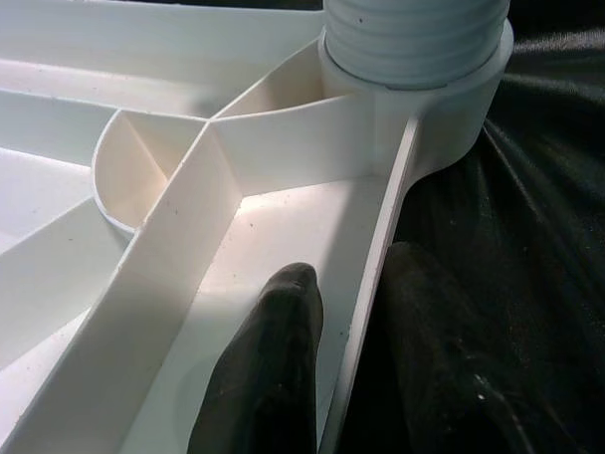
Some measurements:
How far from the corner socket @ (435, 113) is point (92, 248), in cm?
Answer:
10.8 cm.
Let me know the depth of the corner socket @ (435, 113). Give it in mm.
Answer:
112 mm.
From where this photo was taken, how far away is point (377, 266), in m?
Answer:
0.080 m.
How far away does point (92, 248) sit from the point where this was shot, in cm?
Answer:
12.3 cm.
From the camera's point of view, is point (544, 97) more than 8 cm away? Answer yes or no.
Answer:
Yes.
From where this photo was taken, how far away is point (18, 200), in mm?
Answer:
167 mm.
